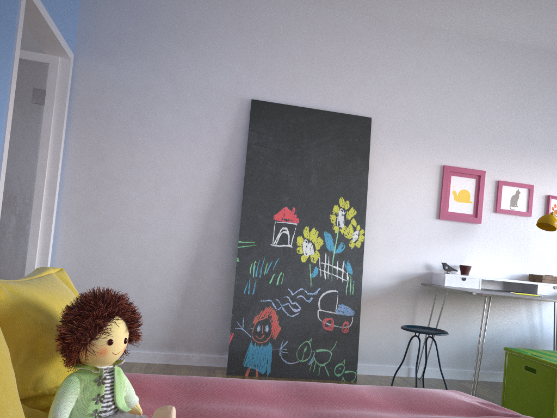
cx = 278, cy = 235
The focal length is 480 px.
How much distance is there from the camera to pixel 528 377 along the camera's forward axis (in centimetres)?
290

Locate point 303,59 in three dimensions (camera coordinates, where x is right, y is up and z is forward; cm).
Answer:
(19, 136, 373)

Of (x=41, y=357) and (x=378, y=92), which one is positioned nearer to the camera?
(x=41, y=357)

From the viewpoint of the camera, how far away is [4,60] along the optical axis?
227 centimetres

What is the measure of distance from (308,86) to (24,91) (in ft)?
6.61

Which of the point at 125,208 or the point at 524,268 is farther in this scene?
the point at 524,268

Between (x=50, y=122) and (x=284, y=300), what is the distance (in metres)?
2.03

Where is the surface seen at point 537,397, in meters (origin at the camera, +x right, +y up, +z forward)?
(1.51, -0.95, 2.81)

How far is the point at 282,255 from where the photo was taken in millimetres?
3530

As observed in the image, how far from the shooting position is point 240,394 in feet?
4.60

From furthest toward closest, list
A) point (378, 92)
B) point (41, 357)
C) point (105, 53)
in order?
point (378, 92), point (105, 53), point (41, 357)

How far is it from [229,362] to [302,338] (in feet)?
1.79

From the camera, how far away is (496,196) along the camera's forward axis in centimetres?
401

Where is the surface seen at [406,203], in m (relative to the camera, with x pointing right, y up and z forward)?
(1.03, 0.25, 3.87)

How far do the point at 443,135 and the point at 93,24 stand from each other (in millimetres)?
2807

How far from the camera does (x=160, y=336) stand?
11.5 ft

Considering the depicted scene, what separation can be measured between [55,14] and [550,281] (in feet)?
13.3

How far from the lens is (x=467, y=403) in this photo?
5.07 ft

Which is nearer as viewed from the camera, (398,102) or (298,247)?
(298,247)

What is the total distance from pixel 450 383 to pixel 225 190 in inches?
90.0

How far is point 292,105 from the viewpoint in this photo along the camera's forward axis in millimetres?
3677

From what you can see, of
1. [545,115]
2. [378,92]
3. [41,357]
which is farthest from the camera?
[545,115]

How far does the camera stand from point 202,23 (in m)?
3.59
